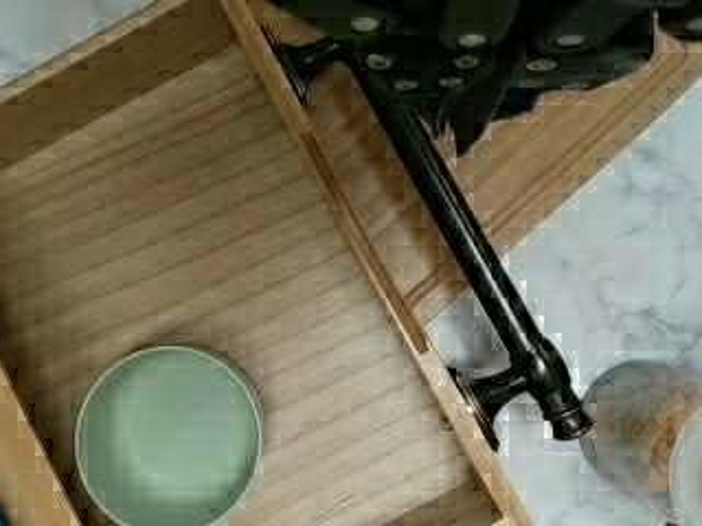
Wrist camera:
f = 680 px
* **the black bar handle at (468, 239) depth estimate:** 40.1 centimeters.
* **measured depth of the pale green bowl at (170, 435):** 44.7 centimeters.
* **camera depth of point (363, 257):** 37.3 centimeters.
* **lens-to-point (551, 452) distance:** 48.0 centimeters.
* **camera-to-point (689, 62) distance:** 48.3 centimeters.
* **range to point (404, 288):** 47.3 centimeters.
